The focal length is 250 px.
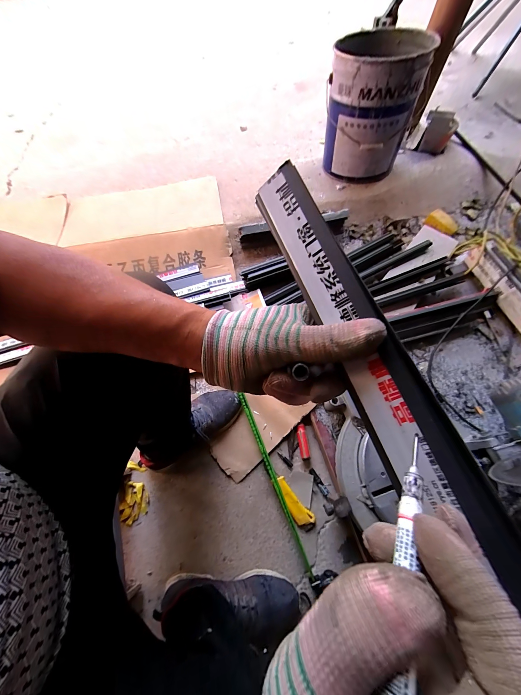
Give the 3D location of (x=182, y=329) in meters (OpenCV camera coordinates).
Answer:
(-0.065, -0.015, 0.213)

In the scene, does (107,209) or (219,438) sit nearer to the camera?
(219,438)

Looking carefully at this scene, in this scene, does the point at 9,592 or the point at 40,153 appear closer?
the point at 9,592

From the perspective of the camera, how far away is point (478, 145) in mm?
1029

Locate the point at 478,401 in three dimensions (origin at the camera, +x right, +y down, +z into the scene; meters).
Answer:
(0.595, 0.146, 0.689)

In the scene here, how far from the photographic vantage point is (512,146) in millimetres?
1005

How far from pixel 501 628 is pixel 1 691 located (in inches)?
13.41

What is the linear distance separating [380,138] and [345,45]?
0.286m

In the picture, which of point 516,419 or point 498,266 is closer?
point 516,419

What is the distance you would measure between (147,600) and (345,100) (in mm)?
1413

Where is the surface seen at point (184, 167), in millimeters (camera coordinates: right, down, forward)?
(-304, -723, 1015)

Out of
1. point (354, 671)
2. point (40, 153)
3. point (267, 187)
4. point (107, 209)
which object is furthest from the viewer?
point (40, 153)

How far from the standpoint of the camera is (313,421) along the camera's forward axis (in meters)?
0.658

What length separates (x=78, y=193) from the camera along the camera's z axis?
96.9 centimetres

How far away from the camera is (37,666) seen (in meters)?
0.223

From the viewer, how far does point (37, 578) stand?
23.5 centimetres

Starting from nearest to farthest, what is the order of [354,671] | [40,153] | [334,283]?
[354,671]
[334,283]
[40,153]

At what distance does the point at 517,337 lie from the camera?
75.1cm

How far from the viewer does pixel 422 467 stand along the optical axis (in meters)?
0.158

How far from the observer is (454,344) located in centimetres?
76.0

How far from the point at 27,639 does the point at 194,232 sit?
91.2cm

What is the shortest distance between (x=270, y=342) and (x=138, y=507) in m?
0.665

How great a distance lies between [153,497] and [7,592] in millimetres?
460
